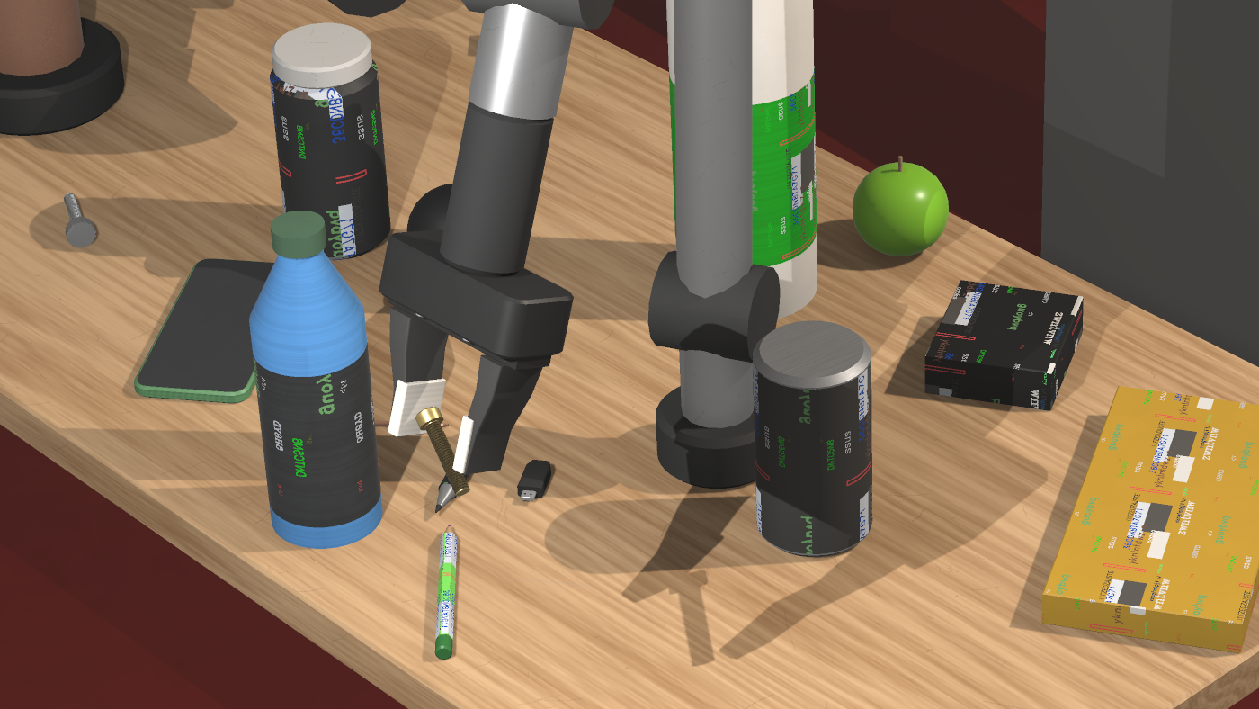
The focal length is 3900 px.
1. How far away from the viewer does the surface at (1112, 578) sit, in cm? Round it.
214
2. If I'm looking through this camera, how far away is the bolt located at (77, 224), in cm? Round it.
251
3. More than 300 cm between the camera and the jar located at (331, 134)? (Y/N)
N.
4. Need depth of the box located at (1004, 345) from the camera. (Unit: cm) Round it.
233
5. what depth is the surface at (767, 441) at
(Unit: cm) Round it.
217
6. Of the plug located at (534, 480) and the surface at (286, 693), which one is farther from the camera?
surface at (286, 693)
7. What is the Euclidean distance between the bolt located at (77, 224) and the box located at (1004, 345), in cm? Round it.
61
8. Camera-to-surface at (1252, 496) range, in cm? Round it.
220
